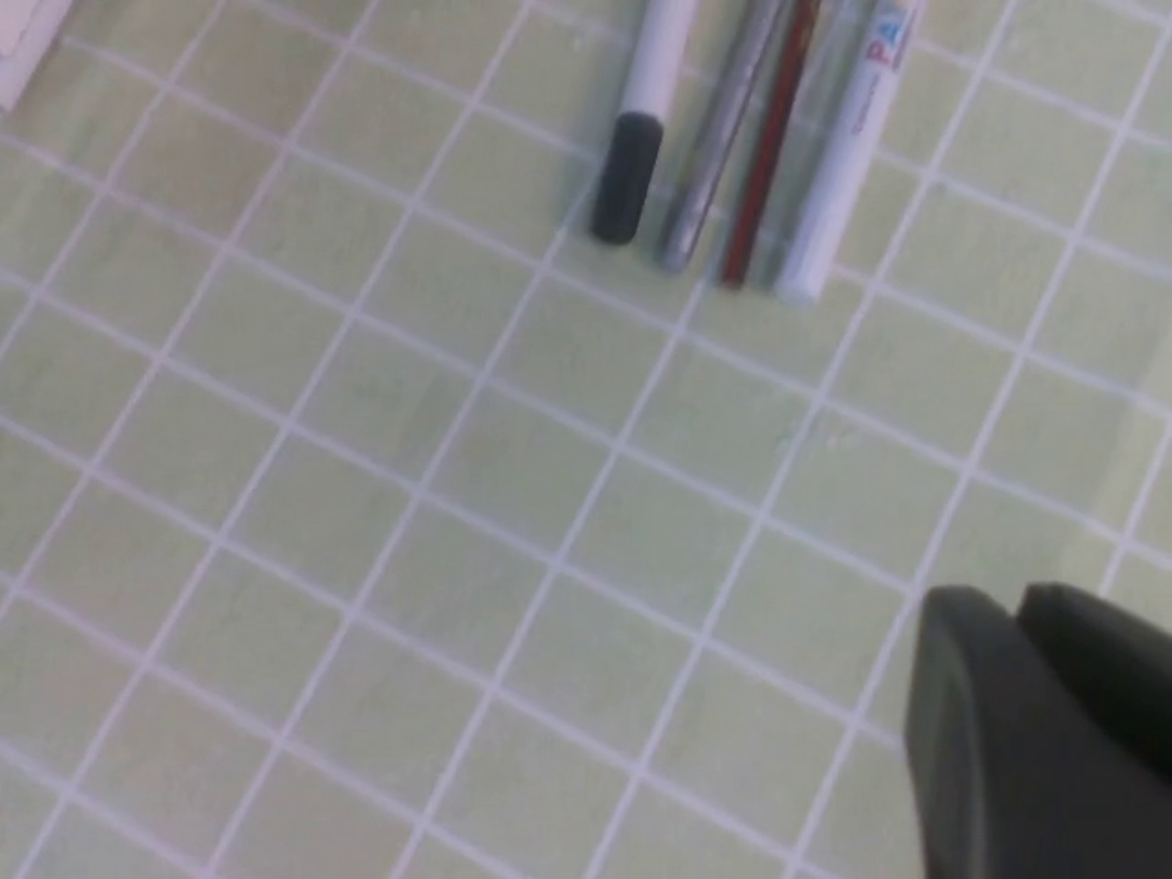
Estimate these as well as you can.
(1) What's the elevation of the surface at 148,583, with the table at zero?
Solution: 0.0cm
